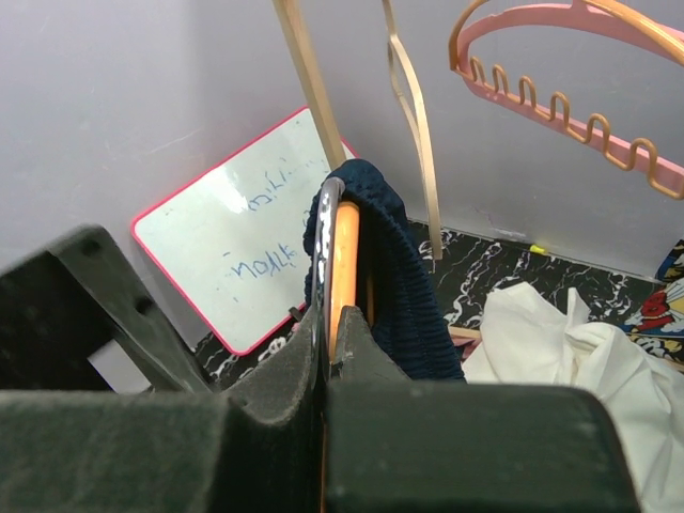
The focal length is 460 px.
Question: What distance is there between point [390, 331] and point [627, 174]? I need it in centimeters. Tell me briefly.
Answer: Point [627, 174] lies at a distance from point [390, 331] of about 60.5cm.

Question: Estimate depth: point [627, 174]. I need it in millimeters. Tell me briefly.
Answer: From the viewpoint of this photo, point [627, 174] is 652mm away.

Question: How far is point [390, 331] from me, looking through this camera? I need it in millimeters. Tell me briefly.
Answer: Point [390, 331] has a depth from the camera of 217mm.

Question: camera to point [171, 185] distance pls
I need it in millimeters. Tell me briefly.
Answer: Relative to the camera, point [171, 185] sits at a depth of 825mm.

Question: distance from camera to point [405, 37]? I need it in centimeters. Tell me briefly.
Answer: The z-distance from the camera to point [405, 37] is 76.2cm.

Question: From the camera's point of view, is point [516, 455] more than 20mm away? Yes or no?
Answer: Yes

